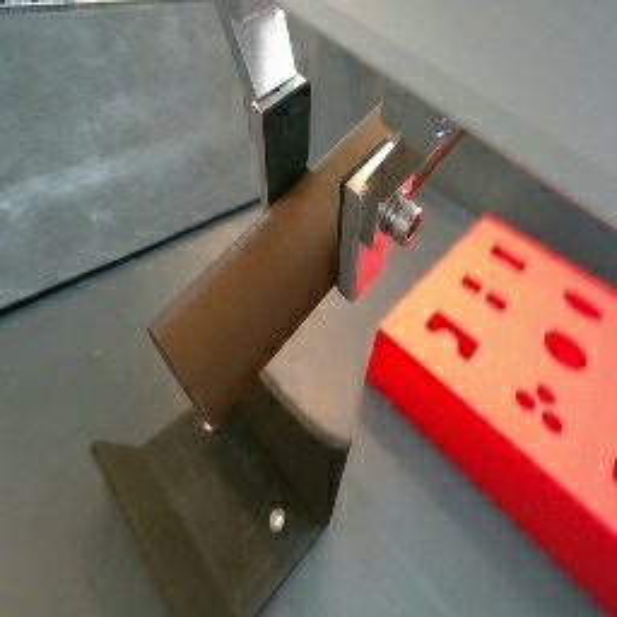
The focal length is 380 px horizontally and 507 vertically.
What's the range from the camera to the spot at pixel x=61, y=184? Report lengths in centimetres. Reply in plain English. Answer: 36.4 cm from the camera.
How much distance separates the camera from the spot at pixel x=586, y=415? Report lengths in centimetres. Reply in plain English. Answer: Looks like 28.1 cm.
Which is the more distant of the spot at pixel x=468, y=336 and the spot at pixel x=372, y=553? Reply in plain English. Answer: It would be the spot at pixel x=468, y=336.
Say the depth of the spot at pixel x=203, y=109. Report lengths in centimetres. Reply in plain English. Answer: About 46.0 cm.
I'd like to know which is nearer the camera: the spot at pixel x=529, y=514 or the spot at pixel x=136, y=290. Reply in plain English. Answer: the spot at pixel x=529, y=514
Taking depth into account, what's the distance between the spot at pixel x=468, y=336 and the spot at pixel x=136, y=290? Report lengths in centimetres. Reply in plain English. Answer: I get 31.2 cm.
